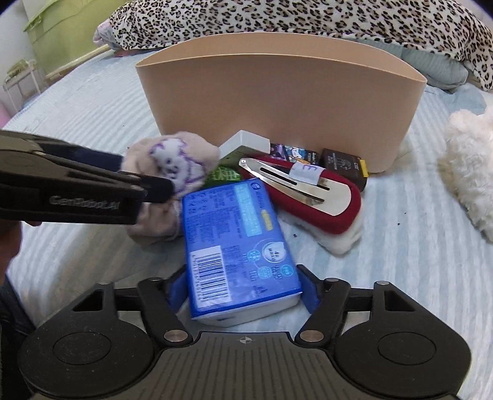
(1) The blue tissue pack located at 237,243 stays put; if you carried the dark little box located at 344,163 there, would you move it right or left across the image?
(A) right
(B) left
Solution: (B) left
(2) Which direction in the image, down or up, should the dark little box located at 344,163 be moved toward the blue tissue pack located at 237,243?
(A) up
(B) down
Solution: (B) down
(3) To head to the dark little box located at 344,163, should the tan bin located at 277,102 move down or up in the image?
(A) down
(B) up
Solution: (A) down
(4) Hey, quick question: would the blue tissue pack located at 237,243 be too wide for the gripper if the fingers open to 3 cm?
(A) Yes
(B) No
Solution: (A) Yes
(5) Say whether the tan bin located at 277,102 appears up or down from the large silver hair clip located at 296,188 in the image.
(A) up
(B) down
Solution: (A) up
